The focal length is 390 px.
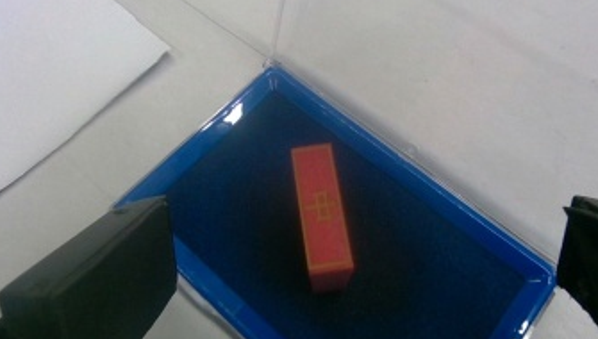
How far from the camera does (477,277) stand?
0.12m

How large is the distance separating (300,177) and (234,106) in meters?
0.07

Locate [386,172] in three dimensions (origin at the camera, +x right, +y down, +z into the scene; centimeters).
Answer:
(3.2, 0.1, 14.1)

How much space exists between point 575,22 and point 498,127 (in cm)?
7.7

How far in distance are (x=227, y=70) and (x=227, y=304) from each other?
10.6 cm

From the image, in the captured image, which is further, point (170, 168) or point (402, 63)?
point (402, 63)

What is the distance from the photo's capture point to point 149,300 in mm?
81

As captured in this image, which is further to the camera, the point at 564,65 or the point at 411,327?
the point at 564,65

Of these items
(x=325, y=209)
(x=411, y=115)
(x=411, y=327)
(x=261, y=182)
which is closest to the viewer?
(x=325, y=209)

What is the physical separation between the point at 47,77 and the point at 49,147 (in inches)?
1.45

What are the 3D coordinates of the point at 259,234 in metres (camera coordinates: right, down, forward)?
(-0.013, 0.022, 0.134)

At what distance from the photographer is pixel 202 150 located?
0.15 meters

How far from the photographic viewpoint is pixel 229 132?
0.15m

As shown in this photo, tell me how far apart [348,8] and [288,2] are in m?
0.03

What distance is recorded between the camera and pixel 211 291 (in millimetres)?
127

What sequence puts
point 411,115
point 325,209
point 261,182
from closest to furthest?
point 325,209
point 261,182
point 411,115

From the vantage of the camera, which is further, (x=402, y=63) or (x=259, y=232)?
(x=402, y=63)

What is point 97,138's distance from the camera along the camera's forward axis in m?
0.17

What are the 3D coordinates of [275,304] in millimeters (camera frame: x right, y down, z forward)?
(-7, 43, 124)

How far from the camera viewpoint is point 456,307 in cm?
12.0

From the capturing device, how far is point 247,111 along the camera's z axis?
0.509ft

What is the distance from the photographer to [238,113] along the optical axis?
154 mm

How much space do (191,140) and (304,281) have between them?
67 millimetres
